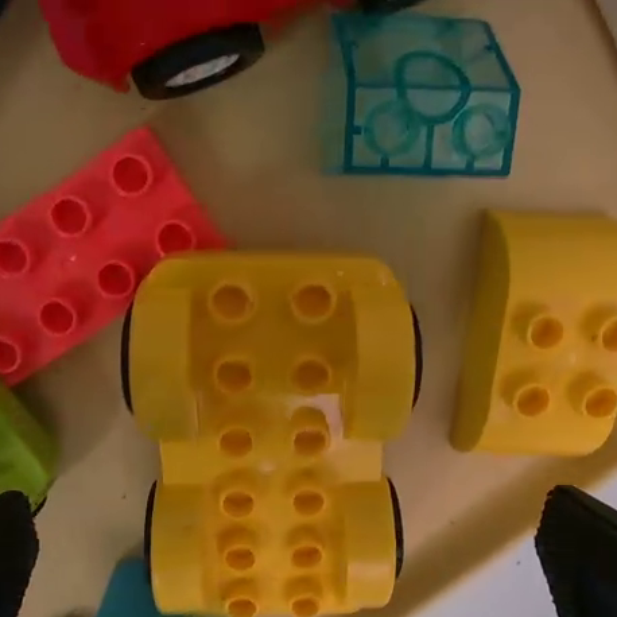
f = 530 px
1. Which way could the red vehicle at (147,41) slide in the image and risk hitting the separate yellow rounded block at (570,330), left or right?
Right
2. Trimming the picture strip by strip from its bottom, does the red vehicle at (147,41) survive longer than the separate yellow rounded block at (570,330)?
Yes
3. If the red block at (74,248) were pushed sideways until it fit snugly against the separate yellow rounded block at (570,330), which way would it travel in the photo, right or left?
Right
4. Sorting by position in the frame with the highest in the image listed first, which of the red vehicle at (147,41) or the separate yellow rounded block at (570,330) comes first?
The red vehicle
